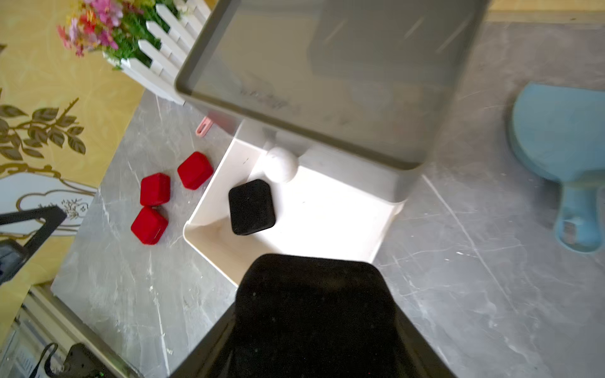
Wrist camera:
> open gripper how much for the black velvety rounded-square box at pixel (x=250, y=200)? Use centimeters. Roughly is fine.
Around 6 centimeters across.
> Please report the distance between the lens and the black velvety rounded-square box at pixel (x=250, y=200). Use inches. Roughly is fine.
It's about 11 inches away.
